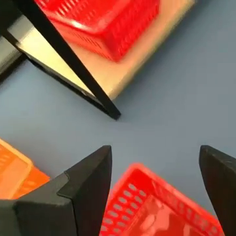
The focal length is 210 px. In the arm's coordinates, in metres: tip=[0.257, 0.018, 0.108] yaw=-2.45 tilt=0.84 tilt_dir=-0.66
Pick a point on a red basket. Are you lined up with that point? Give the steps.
Red basket: at (153, 206)
Spot straight below the gripper: (168, 181)
Error right in the image ≈ -0.021 m
Error up in the image ≈ -0.015 m
Image right, in the arm's axes = (cos(yaw), sin(yaw)) = (cos(-2.45), sin(-2.45)) = (-0.770, -0.638)
Image up, in the arm's axes = (-sin(yaw), cos(yaw)) = (0.638, -0.770)
Move = error right * image right + error up * image up = -0.021 * (-0.770, -0.638) + (-0.015) * (0.638, -0.770) = (0.007, 0.025) m
Goal = tip + move = (0.257, 0.018) + (0.007, 0.025) = (0.264, 0.043) m
Length of the move = sqrt(0.007^2 + 0.025^2) = 0.026 m
Lined up (within 0.02 m)? 0.026 >= 0.02, so no
